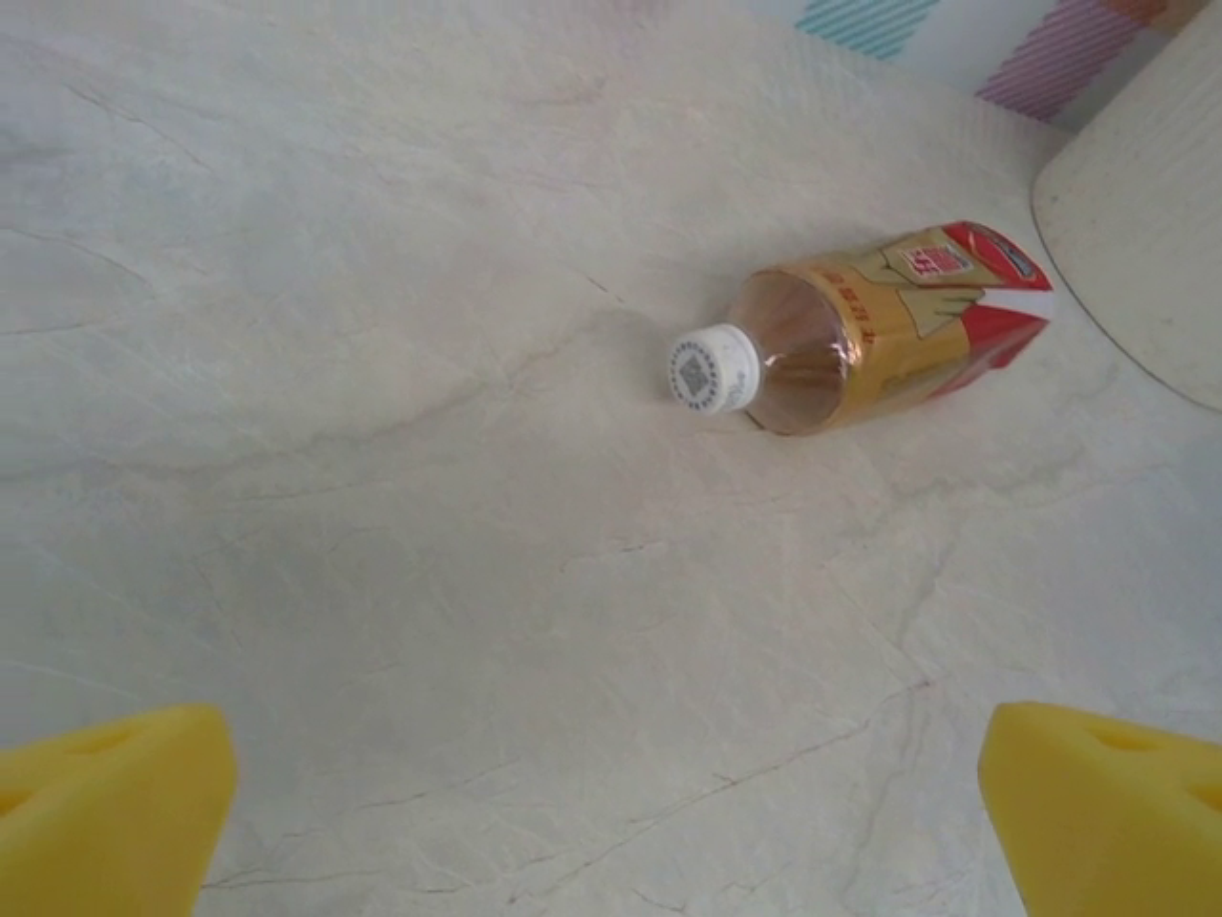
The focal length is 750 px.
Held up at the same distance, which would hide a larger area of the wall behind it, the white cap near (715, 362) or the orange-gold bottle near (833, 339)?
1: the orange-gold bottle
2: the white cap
1
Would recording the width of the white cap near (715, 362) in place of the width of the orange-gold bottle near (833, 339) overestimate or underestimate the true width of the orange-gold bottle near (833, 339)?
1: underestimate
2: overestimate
1
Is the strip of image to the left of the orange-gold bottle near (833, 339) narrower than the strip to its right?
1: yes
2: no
2
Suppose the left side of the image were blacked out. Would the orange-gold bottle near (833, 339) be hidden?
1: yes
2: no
2
